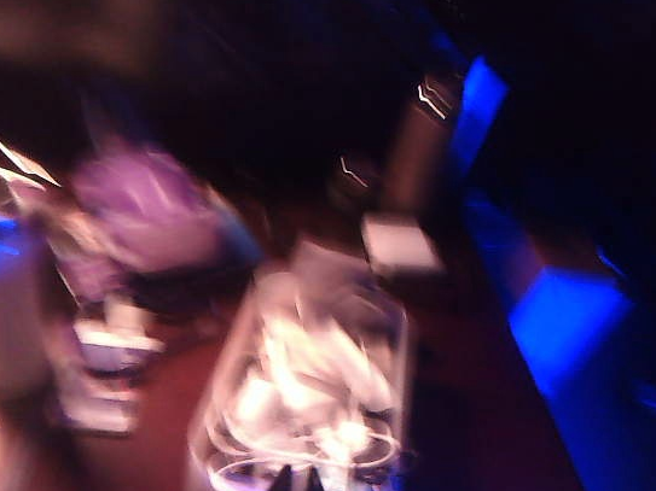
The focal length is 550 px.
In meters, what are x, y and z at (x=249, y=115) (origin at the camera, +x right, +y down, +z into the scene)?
(-0.128, -0.214, 0.911)

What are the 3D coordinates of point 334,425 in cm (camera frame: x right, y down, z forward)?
(0.5, 14.2, 43.0)

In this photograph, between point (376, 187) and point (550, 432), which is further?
point (376, 187)

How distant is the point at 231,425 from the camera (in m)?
0.421

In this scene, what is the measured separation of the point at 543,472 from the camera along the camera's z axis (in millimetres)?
524

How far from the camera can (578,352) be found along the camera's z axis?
828 mm

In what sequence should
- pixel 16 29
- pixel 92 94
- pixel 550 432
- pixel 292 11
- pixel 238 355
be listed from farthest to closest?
pixel 292 11, pixel 92 94, pixel 16 29, pixel 550 432, pixel 238 355

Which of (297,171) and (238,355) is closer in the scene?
(238,355)

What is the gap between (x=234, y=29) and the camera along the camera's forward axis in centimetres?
87.5

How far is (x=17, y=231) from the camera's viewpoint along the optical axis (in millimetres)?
382

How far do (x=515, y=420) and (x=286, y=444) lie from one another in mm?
269

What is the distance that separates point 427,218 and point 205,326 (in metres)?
0.376

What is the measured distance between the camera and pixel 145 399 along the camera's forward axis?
0.499 metres

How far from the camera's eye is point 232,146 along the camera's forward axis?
0.832 m

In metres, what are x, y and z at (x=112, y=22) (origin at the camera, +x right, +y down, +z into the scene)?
(-0.283, -0.295, 0.747)

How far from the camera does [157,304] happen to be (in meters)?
0.569

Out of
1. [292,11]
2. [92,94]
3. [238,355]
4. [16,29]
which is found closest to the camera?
[238,355]

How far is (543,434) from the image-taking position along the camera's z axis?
0.557 meters

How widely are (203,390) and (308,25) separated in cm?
63.7

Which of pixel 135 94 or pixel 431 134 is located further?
pixel 135 94

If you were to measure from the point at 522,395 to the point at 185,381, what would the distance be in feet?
1.170

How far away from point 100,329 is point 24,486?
0.155 metres
